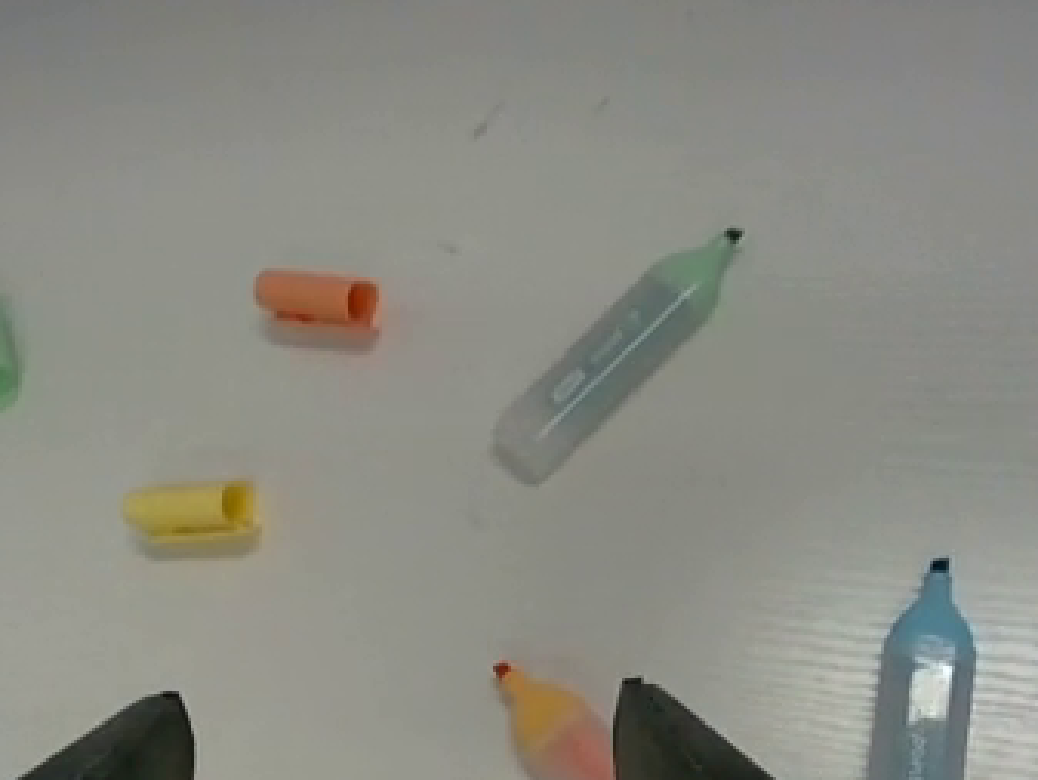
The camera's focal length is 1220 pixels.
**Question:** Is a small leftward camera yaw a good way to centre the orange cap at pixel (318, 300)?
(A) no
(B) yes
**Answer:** B

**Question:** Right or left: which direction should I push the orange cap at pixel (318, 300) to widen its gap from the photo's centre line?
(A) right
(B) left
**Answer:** B

